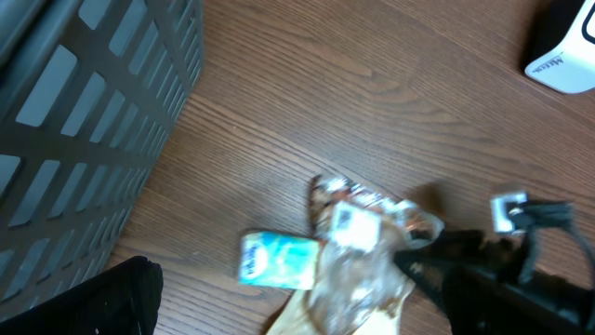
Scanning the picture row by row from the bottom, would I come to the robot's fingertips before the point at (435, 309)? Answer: No.
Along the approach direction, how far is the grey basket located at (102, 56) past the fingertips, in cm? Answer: 6.0 centimetres.
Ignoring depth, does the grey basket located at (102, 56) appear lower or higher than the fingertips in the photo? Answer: Higher.
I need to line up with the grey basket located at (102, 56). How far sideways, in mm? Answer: 80 millimetres to the left.
